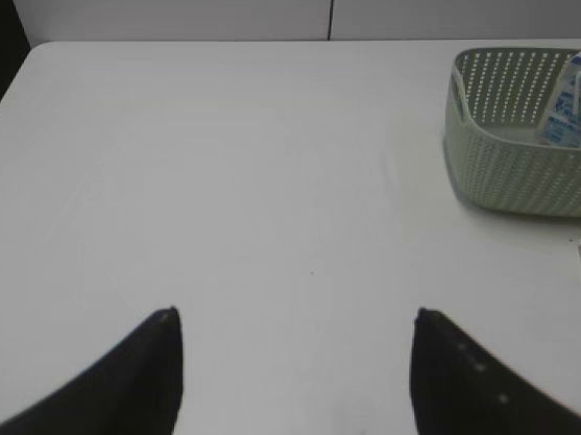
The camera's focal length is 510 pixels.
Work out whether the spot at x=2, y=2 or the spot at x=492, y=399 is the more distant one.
The spot at x=2, y=2 is the more distant one.
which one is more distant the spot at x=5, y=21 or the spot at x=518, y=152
Looks like the spot at x=5, y=21.
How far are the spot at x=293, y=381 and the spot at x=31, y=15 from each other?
They're about 23.2 inches apart.
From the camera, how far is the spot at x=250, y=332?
Estimated at 15.5 inches.
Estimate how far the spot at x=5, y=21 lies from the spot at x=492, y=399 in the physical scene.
About 30.9 inches.
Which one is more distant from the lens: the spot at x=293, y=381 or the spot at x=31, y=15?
The spot at x=31, y=15 is further.
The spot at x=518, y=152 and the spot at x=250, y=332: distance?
roughly 10.0 inches
